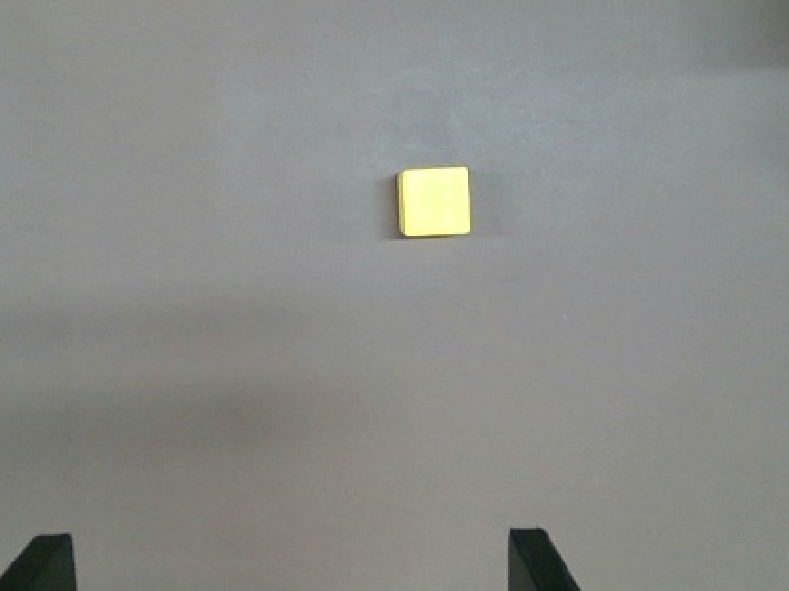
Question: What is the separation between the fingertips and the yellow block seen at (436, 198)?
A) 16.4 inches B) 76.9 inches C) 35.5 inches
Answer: A

